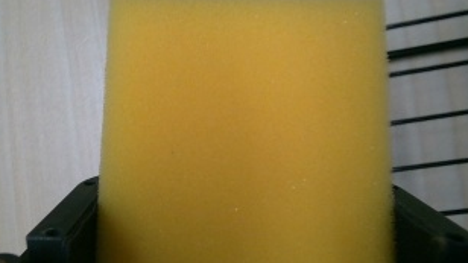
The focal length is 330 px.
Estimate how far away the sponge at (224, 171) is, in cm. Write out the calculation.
Actual size: about 6.5 cm
Edge pixels: (101, 171), (389, 171)
Apparent size = 389 - 101 = 288 px
Distance = focal length * actual size / apparent size = 330 * 6.5 / 288 = 7.4 cm
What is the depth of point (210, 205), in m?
0.071
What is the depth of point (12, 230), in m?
0.178
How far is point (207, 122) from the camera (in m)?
0.072
